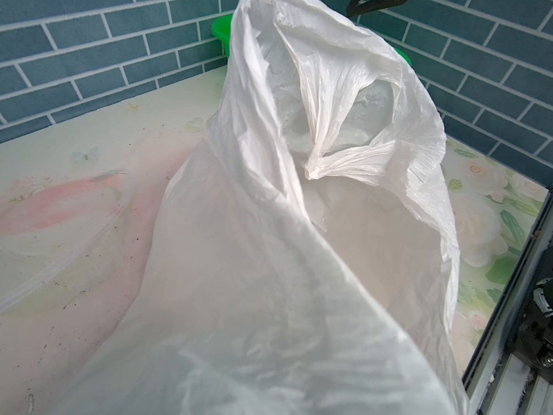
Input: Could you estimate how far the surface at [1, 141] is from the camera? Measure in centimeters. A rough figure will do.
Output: ~47 cm
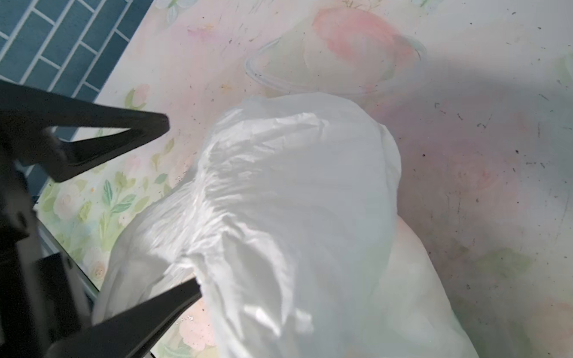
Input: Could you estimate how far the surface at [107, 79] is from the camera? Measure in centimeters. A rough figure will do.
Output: ~68 cm
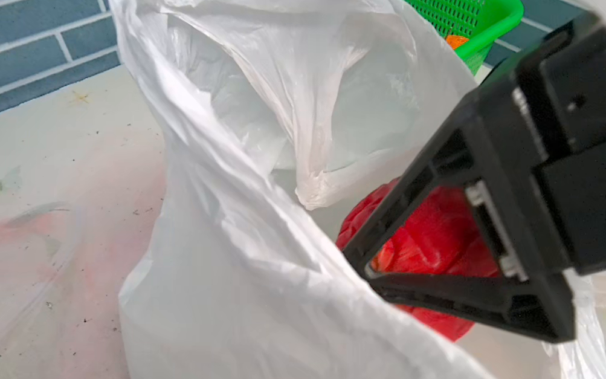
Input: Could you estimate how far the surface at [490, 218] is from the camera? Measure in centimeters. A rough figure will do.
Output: ~12 cm
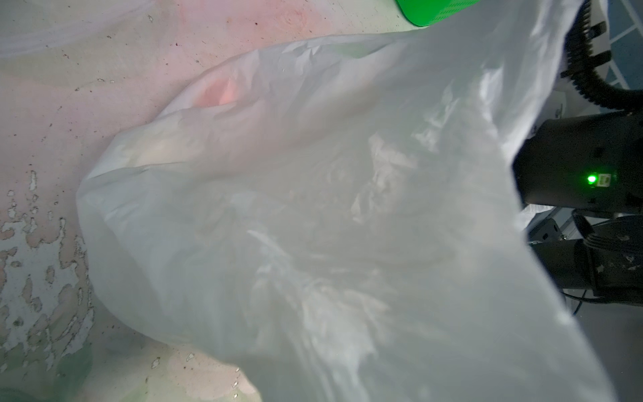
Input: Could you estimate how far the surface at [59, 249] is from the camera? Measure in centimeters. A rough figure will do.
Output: ~19 cm
